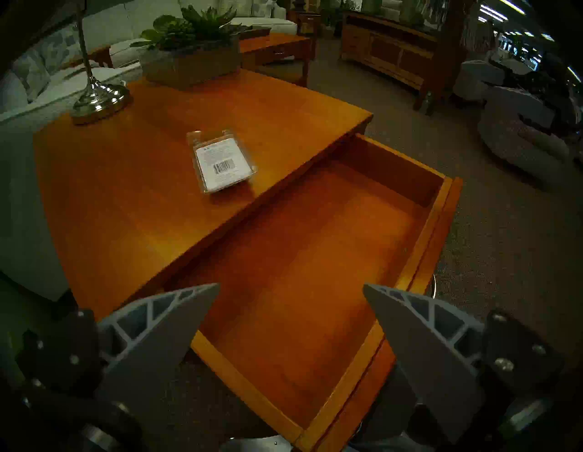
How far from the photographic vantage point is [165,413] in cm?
55.0

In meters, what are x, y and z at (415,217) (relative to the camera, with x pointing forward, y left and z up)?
(0.406, -0.238, 0.018)

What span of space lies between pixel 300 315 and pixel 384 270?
15.0cm

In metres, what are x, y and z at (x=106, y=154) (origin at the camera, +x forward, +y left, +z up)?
(0.311, 0.298, 0.117)

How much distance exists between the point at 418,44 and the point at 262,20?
5.773 feet

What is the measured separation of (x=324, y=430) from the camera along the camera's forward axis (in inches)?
5.87

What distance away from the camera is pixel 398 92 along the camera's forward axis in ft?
7.272

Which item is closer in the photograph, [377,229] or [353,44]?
[377,229]

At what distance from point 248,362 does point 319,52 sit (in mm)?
3968

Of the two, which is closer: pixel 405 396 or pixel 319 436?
pixel 319 436

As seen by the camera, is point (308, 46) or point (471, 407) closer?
point (471, 407)

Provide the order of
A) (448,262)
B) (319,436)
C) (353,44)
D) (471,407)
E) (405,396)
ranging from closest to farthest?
1. (471,407)
2. (319,436)
3. (405,396)
4. (448,262)
5. (353,44)

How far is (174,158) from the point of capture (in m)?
0.308

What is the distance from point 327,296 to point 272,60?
6.031 ft

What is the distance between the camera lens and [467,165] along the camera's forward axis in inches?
57.17

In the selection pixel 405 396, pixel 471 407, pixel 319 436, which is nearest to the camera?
pixel 471 407

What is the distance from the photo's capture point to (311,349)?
10.20 inches

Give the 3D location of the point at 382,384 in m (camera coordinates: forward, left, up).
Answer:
(0.173, -0.079, -0.136)

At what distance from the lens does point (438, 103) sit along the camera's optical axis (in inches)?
86.21

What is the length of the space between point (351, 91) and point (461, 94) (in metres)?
1.328

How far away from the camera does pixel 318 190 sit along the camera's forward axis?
1.416 feet

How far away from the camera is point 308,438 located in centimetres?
14.6

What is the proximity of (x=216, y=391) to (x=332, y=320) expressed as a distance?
580 mm
